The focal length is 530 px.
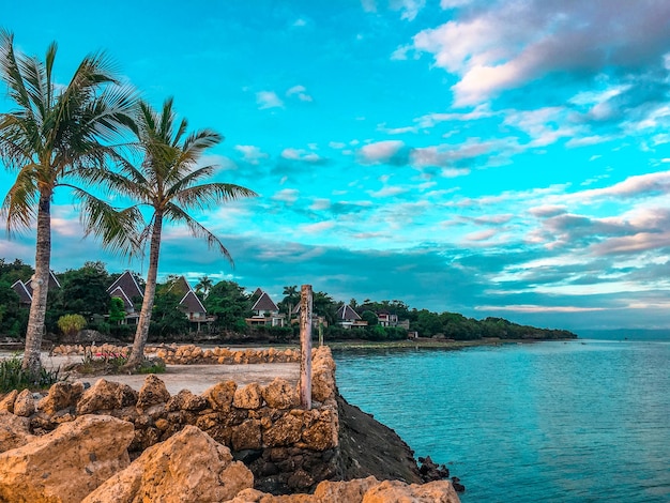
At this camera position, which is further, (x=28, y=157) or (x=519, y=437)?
(x=519, y=437)

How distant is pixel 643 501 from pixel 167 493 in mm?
12143

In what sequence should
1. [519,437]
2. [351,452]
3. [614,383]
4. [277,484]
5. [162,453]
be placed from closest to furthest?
1. [162,453]
2. [277,484]
3. [351,452]
4. [519,437]
5. [614,383]

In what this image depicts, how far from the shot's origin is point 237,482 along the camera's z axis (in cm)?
490

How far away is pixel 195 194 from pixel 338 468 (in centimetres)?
1053

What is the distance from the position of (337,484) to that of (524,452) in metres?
13.8

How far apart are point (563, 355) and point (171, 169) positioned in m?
69.6

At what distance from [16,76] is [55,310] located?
37.8 m

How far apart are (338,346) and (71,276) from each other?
36403 mm

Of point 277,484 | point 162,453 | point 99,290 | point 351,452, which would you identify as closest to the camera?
point 162,453

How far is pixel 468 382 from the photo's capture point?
34000mm

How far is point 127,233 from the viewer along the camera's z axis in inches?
557

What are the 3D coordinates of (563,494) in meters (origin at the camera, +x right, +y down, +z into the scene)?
(5.43, 5.78, 12.58)

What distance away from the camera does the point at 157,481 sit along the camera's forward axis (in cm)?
464

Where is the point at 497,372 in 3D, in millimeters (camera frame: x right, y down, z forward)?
(12792, 9583, 41781)

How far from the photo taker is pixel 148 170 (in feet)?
51.6

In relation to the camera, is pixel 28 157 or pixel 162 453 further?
pixel 28 157

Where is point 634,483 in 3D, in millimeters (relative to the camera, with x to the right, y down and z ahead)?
(7630, 5910, 13508)

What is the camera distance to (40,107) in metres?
12.1

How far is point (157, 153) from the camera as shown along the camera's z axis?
14.2 meters

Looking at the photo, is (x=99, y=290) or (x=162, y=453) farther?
(x=99, y=290)

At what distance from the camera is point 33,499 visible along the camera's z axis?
538 cm

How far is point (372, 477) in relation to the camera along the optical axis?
475 cm
